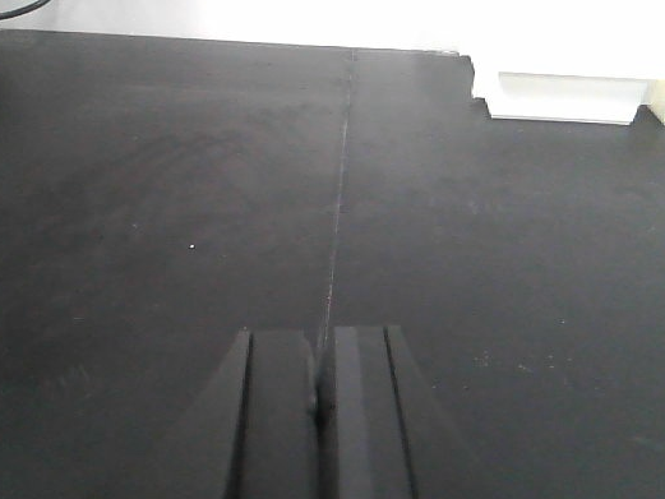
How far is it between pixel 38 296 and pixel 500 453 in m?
0.26

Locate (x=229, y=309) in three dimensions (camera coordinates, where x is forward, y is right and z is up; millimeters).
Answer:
(359, -59, -34)

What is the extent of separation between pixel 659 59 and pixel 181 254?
17.58 inches

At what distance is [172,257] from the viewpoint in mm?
397

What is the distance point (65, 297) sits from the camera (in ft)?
1.19

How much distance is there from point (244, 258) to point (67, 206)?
0.14m

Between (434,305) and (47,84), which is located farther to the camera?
(47,84)

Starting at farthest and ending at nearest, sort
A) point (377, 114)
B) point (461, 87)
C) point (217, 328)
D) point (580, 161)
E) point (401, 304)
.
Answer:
point (461, 87), point (377, 114), point (580, 161), point (401, 304), point (217, 328)

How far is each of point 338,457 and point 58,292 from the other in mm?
325

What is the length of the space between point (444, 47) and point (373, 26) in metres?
0.09

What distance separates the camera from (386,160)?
51.7 centimetres

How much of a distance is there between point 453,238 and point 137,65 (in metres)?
0.44

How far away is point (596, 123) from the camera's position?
596 mm

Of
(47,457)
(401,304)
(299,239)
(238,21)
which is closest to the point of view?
(47,457)

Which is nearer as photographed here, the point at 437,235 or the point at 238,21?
the point at 437,235

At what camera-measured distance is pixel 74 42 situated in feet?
2.43

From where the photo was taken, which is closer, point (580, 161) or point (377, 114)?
point (580, 161)

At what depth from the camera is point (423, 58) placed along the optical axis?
737 mm

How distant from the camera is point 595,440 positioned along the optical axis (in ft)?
0.98

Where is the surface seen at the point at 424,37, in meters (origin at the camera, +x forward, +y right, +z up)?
(0.765, 0.113, 0.260)

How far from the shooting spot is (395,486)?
75mm

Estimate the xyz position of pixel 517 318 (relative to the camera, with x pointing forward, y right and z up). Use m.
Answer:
(0.364, 0.105, -0.039)

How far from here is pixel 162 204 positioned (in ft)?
1.47
